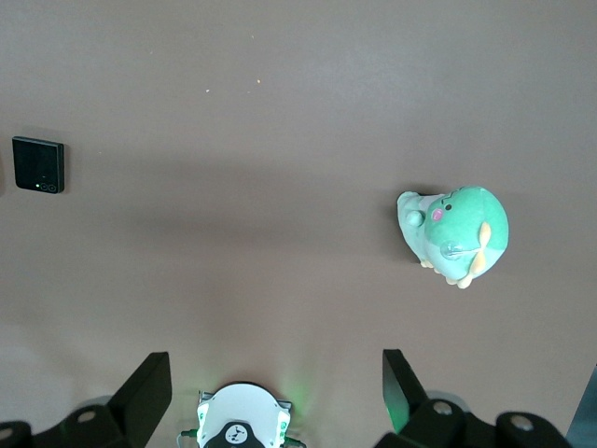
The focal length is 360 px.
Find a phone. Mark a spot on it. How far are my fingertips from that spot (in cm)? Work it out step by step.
Where the fingertips would meet: pixel (276, 356), depth ≈ 16.4 cm
Phone: pixel (37, 165), depth ≈ 58.3 cm
Forward = object depth - fingertip depth = 58.3 - 16.4 = 41.9 cm
Right of the fingertips ≈ -41.8 cm
Down from the fingertips ≈ -15.7 cm
Straight-line distance = √(forward² + right² + down²) = √(41.9² + (-41.8)² + (-15.7)²) = 61.2 cm
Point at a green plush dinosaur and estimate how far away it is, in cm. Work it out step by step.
Position in the image: (454, 232)
Edges: (450, 192), (458, 286)
Span in pixels = √((458 - 450)² + (286 - 192)²) = 94 px
True span ≈ 12.4 cm
Distance = focal length · true span / span in pixels = 360 · 12.4 / 94 = 47.5 cm
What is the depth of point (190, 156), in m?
0.590
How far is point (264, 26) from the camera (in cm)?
52.9
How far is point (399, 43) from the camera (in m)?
0.531
